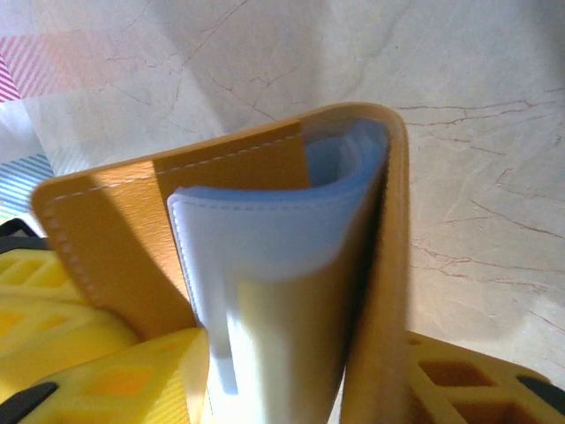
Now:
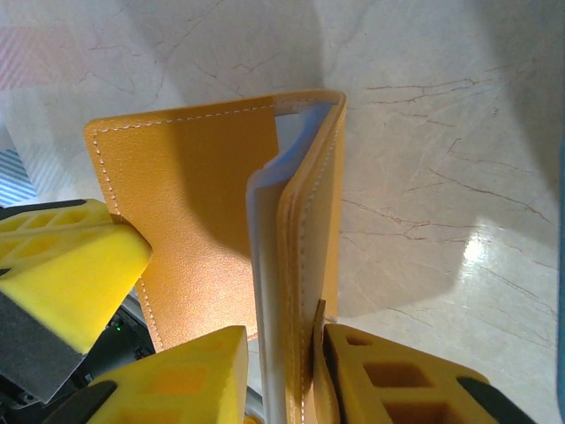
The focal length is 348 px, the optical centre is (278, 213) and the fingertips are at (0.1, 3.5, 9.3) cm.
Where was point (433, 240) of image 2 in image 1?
[474, 279]
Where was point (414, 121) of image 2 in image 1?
[454, 146]
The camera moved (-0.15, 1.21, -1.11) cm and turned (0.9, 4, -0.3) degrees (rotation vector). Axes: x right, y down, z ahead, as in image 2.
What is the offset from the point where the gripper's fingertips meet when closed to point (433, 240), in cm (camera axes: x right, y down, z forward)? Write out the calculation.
In image 1: (474, 279)
Lens distortion: small
Corrected for the turn = (474, 279) rotated by (-0.9, -4, 0.3) degrees = (443, 283)
Parallax in y = 283 - 240 = 43 px
Pixels from centre = 283 - 213 = 70 px
Depth = (focal length · move down - pixels from centre · move ahead) / parallax = (348 · 1.21 - 70 · (-1.11)) / 43 = (421.08 - (-77.7)) / 43 = 498.78 / 43 = 11.6 cm
Right of the camera = (x - centre x) · depth / focal length = (433 - 278) · 11.6 / 348 = 5.2 cm
Down from the camera = (y - centre y) · depth / focal length = (240 - 213) · 11.6 / 348 = 0.9 cm
Offset = (right, down, depth) - fingertips = (5.2, 0.9, 11.6) - (0.1, 3.5, 9.3) = (5.1, -2.6, 2.3) cm
Between the fingers? no
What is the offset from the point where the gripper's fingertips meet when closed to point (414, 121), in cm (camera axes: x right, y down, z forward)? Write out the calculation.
In image 1: (454, 146)
Lens distortion: small
Corrected for the turn = (454, 146) rotated by (-0.9, -4, 0.3) degrees = (424, 155)
Parallax in y = 155 - 121 = 34 px
Pixels from centre = 155 - 213 = -58 px
Depth = (focal length · move down - pixels from centre · move ahead) / parallax = (348 · 1.21 - (-58) · (-1.11)) / 34 = (421.08 - 64.38) / 34 = 356.7 / 34 = 10.5 cm
Right of the camera = (x - centre x) · depth / focal length = (414 - 278) · 10.5 / 348 = 4.1 cm
Down from the camera = (y - centre y) · depth / focal length = (121 - 213) · 10.5 / 348 = -2.8 cm
Offset = (right, down, depth) - fingertips = (4.1, -2.8, 10.5) - (0.1, 3.5, 9.3) = (4.0, -6.3, 1.2) cm
Between the fingers? no
